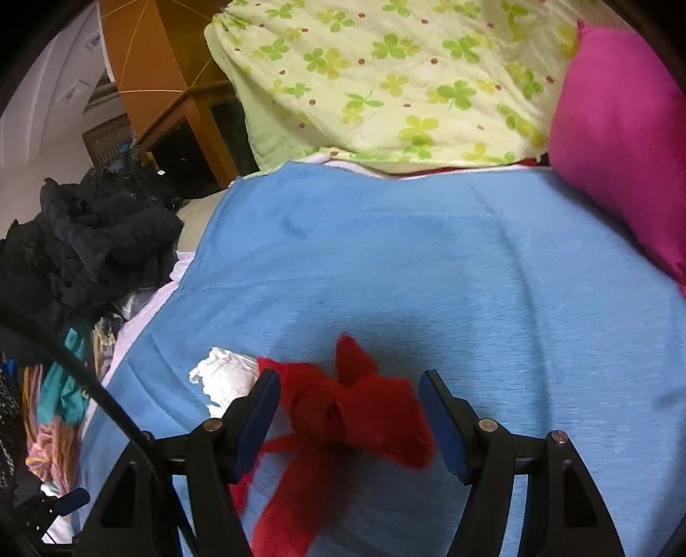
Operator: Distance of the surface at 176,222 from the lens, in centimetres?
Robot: Estimated at 53.8 centimetres.
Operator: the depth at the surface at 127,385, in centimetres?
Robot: Somewhere near 25.8 centimetres.
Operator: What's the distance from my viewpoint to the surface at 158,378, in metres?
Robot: The camera is 0.246 metres from the surface at 158,378.
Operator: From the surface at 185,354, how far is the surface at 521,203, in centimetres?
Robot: Best guess: 45.8 centimetres.
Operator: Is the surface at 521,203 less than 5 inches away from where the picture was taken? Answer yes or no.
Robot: No.
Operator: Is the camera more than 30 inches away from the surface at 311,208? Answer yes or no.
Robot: No.
